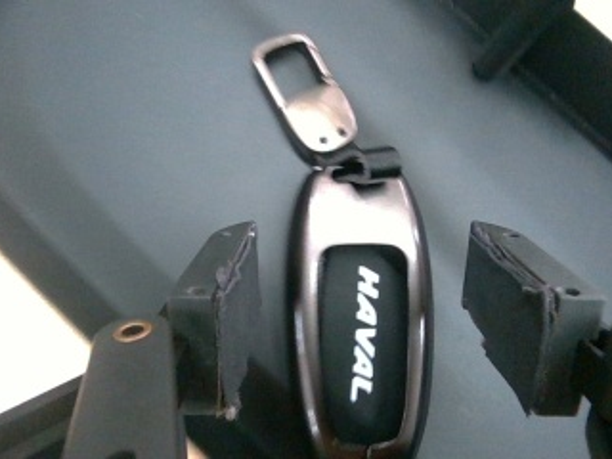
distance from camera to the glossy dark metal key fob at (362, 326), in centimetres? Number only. 9.9
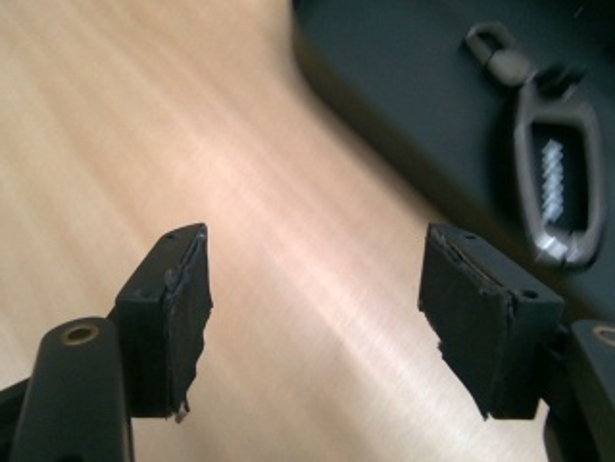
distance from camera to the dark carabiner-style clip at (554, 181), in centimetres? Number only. 18.1
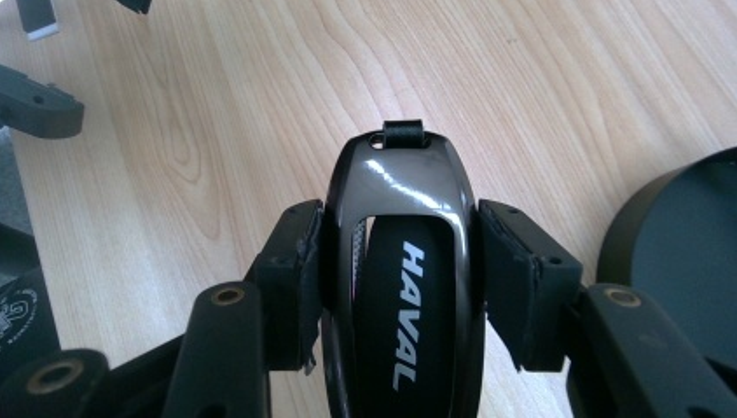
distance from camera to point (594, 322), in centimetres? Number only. 6.1
